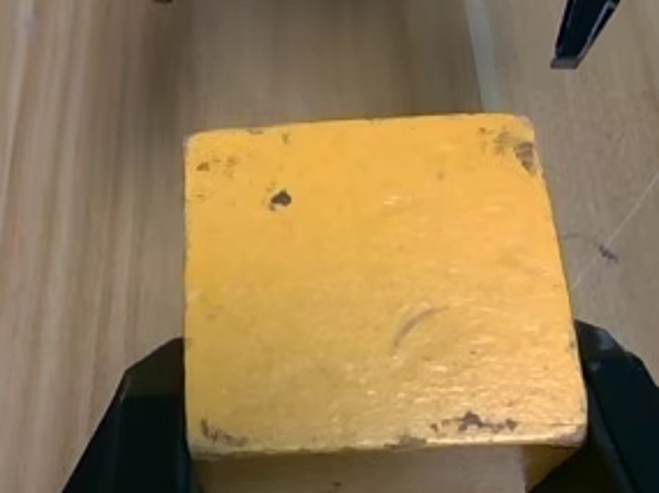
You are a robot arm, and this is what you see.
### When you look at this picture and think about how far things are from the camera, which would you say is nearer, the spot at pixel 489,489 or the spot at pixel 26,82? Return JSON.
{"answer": "spot at pixel 489,489"}

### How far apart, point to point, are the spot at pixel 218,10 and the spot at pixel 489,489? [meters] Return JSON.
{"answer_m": 0.218}

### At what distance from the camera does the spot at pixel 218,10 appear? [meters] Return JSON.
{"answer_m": 0.291}

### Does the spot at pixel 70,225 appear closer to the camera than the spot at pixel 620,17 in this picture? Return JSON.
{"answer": true}

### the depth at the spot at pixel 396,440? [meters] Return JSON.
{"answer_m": 0.089}

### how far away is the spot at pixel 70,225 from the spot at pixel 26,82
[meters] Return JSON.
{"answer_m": 0.055}

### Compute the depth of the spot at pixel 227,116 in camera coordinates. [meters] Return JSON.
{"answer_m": 0.270}

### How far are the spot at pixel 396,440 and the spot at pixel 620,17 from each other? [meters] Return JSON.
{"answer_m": 0.234}

